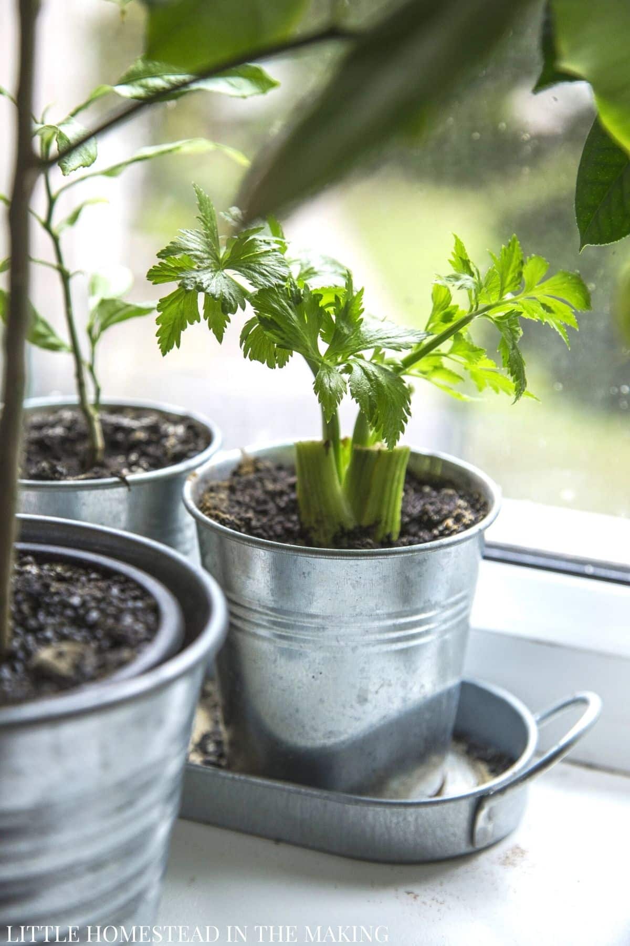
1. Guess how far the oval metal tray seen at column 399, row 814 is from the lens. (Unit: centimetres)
That's 57.8 cm.
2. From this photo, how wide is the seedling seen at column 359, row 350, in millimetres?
Just about 153 mm.
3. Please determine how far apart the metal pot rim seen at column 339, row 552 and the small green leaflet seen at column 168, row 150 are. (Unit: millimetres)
Approximately 206 mm.
